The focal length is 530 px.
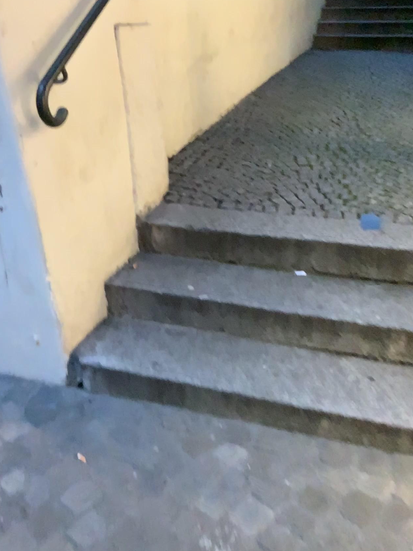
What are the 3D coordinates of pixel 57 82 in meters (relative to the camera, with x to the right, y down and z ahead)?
(-0.47, -0.60, 1.64)

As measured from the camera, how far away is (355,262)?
203 centimetres

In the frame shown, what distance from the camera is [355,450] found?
62.1 inches

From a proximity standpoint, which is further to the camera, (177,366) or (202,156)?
(202,156)

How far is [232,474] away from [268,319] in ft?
1.92

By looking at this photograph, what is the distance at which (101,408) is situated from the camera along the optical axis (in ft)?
5.85

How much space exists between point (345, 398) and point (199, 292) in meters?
0.64

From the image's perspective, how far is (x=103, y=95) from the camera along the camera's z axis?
192 cm

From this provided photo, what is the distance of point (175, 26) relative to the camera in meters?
2.68

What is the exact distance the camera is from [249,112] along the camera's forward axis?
3.86 meters

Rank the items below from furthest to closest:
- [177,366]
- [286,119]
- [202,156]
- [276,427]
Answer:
[286,119], [202,156], [177,366], [276,427]

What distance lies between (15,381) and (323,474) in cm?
114

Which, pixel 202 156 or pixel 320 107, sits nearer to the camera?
pixel 202 156

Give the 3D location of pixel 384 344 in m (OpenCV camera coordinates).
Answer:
(0.59, 0.23, 1.76)

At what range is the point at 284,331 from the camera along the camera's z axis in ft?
6.16

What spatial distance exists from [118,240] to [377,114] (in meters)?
2.57

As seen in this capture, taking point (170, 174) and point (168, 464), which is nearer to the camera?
point (168, 464)

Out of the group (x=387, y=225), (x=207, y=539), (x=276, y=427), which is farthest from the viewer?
(x=387, y=225)

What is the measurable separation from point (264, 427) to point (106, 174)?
1.09 meters

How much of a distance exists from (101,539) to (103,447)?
0.32 m

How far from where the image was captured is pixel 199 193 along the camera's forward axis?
2.48 m

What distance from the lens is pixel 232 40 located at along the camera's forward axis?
3789 millimetres

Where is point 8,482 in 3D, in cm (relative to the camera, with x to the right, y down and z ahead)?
(-57, 60, 152)
